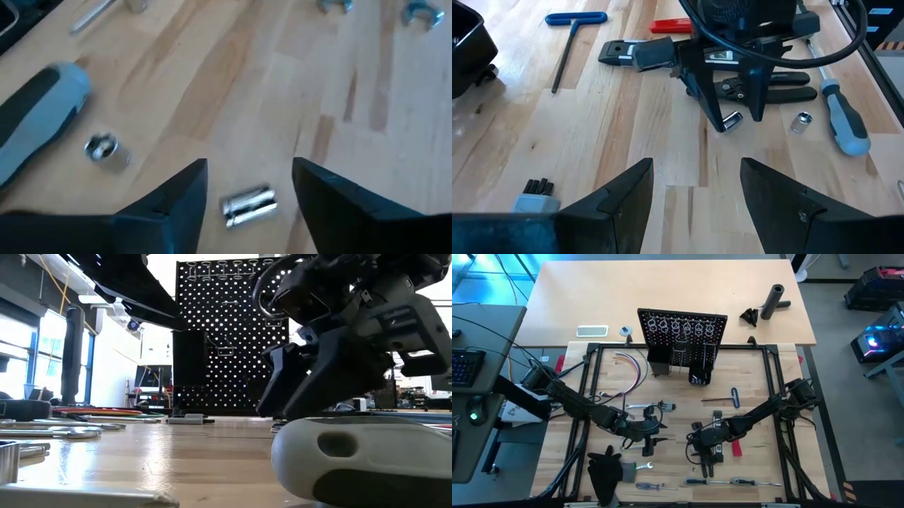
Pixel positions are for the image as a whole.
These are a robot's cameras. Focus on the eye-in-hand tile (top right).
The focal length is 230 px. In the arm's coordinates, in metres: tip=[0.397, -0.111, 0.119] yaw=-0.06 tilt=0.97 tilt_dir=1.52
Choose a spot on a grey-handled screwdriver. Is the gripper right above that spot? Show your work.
Grey-handled screwdriver: at (842, 122)
Where the gripper would land: (693, 228)
Gap right in the picture ≈ 0.165 m
Gap up in the picture ≈ 0.100 m
Picture right, in the arm's axes = (cos(yaw), sin(yaw)) = (cos(-0.06), sin(-0.06)) = (0.998, -0.060)
Picture up, in the arm's axes = (-sin(yaw), cos(yaw)) = (0.060, 0.998)
Move = gap right · picture right + gap up · picture up = 0.165 · (0.998, -0.060) + 0.100 · (0.060, 0.998) = (0.171, 0.090) m
New position = tip + move = (0.397, -0.111) + (0.171, 0.090) = (0.568, -0.021) m
Distance to move = √(0.171² + 0.090²) = 0.193 m
Lined up (within 0.02 m)? 0.193 ≥ 0.02, so no
